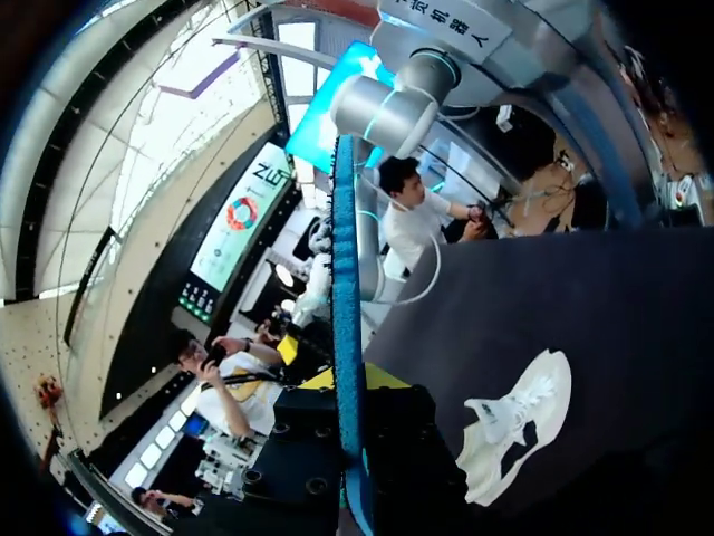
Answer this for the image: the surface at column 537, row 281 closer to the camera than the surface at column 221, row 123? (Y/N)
Y
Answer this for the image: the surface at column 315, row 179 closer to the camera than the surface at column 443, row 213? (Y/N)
N
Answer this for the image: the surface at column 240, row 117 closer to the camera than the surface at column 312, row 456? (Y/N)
N
